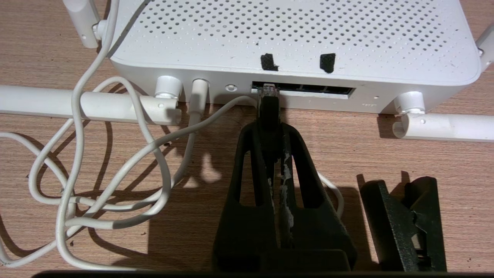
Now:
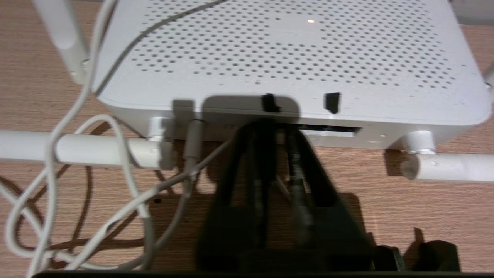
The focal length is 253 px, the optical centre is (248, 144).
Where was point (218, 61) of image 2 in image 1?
[220, 24]
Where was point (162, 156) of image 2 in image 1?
[168, 112]
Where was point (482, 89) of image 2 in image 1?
[473, 52]
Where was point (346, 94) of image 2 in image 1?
[341, 55]
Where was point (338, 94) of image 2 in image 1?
[333, 55]
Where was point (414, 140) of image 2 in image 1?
[405, 101]
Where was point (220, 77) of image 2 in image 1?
[223, 38]
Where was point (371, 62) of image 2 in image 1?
[366, 26]
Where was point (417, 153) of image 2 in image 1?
[407, 113]
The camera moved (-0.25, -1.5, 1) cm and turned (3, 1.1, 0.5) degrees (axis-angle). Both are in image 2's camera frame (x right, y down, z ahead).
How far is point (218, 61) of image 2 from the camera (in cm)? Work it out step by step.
In image 1: (220, 24)
Lens distortion: small
With the camera's turn undone = (220, 24) rotated by (-3, -1.1, -0.5) degrees = (215, 40)
Disparity in y = 40 - 61 = -21 px
Pixels from centre = 40 - 144 = -104 px
Depth = (focal length * move down - pixels from centre * move ahead) / disparity = (253 * (-1.5) - (-104) * 1) / (-21) = (-379.5 - (-104)) / (-21) = -275.5 / (-21) = 13.1 cm
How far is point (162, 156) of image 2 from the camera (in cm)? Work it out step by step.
In image 1: (168, 112)
Lens distortion: small
With the camera's turn undone = (168, 112) rotated by (-3, -1.1, -0.5) degrees = (163, 126)
Disparity in y = 126 - 156 = -30 px
Pixels from centre = 126 - 144 = -18 px
Depth = (focal length * move down - pixels from centre * move ahead) / disparity = (253 * (-1.5) - (-18) * 1) / (-30) = (-379.5 - (-18)) / (-30) = -361.5 / (-30) = 12.1 cm
